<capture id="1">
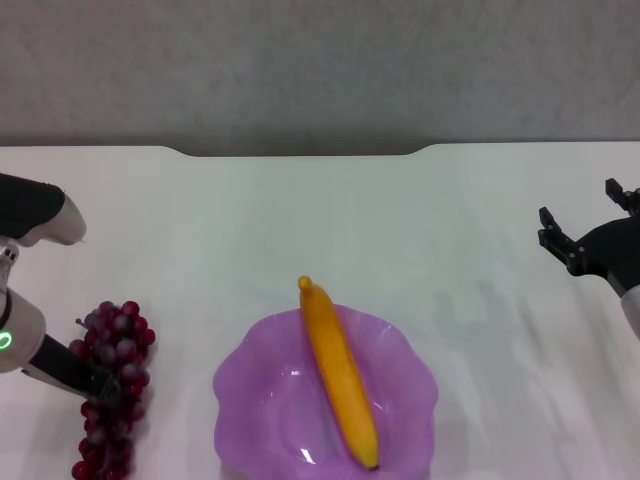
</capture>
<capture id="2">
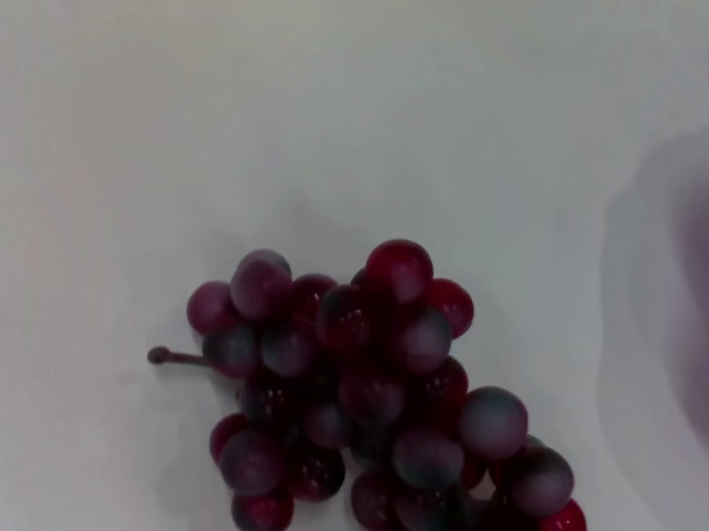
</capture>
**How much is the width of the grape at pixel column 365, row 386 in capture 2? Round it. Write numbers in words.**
two centimetres

